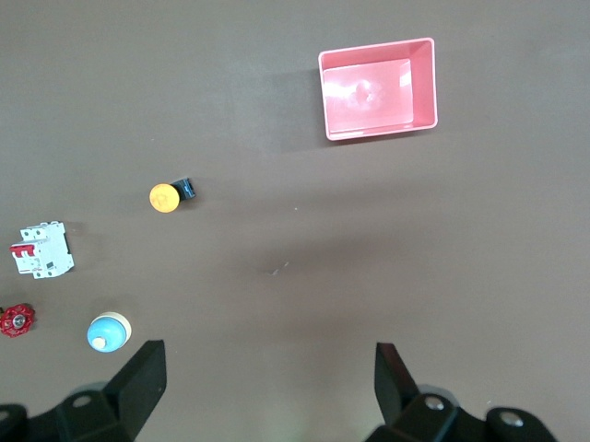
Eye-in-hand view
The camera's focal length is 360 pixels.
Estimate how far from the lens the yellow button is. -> 0.471 meters
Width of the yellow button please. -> 0.038 meters
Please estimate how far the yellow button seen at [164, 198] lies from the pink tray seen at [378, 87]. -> 0.337 meters
